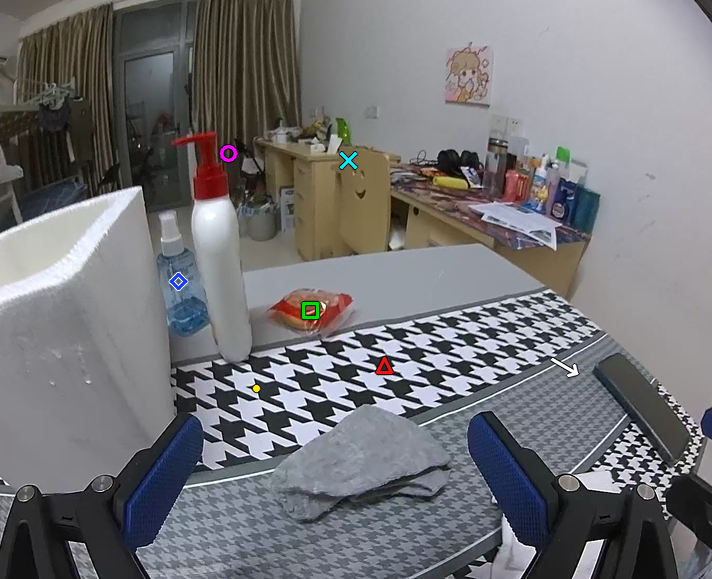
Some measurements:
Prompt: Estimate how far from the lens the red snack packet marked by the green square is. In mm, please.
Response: 322 millimetres

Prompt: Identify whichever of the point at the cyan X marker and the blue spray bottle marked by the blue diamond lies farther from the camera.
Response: The point at the cyan X marker

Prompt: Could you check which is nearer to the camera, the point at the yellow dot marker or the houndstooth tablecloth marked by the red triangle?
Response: The point at the yellow dot marker

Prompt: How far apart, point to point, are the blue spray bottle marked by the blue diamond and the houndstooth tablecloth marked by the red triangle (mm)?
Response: 219 millimetres

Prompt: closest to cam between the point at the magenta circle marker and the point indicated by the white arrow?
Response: The point indicated by the white arrow

